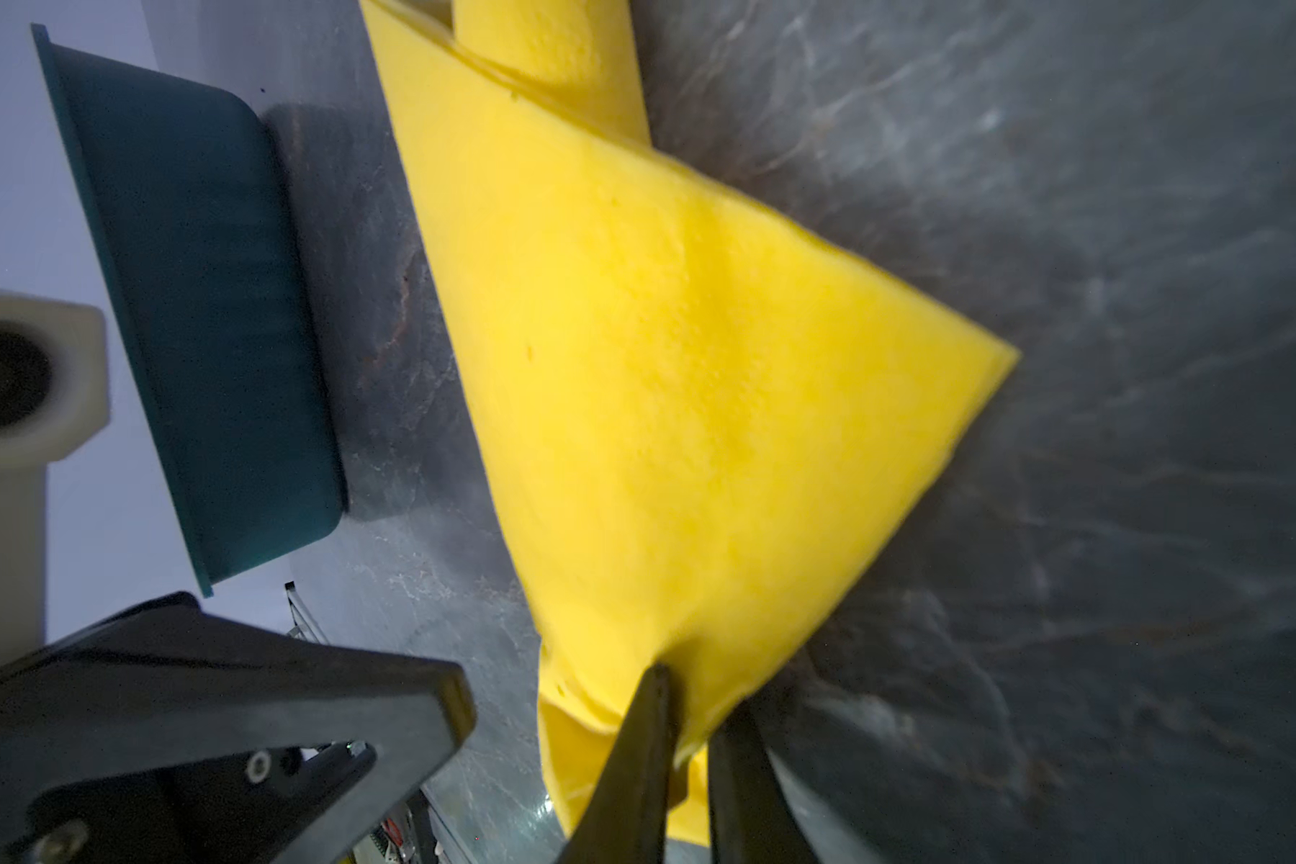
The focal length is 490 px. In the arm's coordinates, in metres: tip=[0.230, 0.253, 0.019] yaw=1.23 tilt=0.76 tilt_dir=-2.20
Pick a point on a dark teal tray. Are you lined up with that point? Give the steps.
Dark teal tray: at (169, 148)
Going straight down, the gripper lands at: (708, 668)
Gap right in the picture ≈ -0.251 m
Gap up in the picture ≈ 0.119 m
Picture right, in the arm's axes = (cos(yaw), sin(yaw)) = (cos(1.23), sin(1.23)) = (0.334, 0.942)
Picture up, in the arm's axes = (-sin(yaw), cos(yaw)) = (-0.942, 0.334)
Move = gap right × picture right + gap up × picture up = -0.251 × (0.334, 0.942) + 0.119 × (-0.942, 0.334) = (-0.196, -0.197) m
Target = tip + move = (0.230, 0.253) + (-0.196, -0.197) = (0.034, 0.056) m
Length of the move = √((-0.196)² + (-0.197)²) = 0.278 m
Lined up (within 0.02 m)? 0.278 ≥ 0.02, so no
